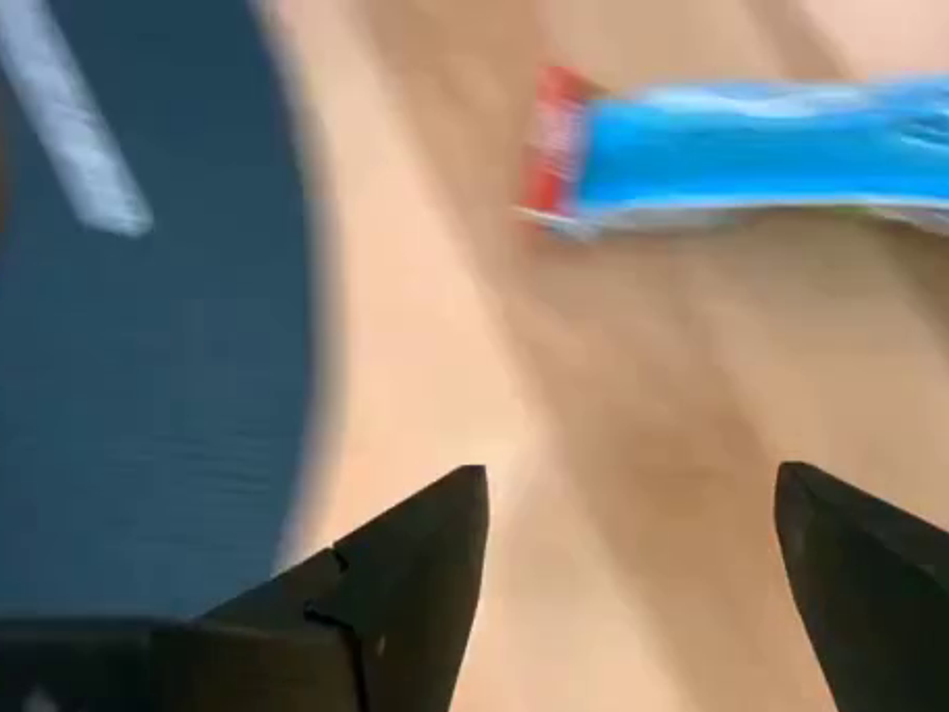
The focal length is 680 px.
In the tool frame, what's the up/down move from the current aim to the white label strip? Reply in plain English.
A correction of 5.1 cm up.
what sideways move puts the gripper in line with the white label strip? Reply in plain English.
Best guess: 15.4 cm left.
